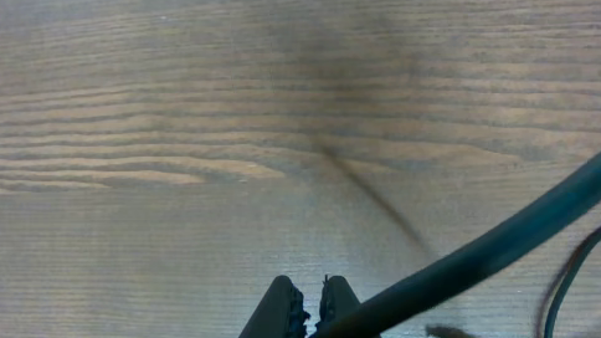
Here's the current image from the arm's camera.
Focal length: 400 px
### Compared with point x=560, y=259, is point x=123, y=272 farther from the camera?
yes

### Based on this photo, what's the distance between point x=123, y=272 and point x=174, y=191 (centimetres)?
It's about 6.8 cm.

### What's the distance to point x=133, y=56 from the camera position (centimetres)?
32.1 cm, roughly.

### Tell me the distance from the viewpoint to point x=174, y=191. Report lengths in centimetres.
About 29.7 cm from the camera.

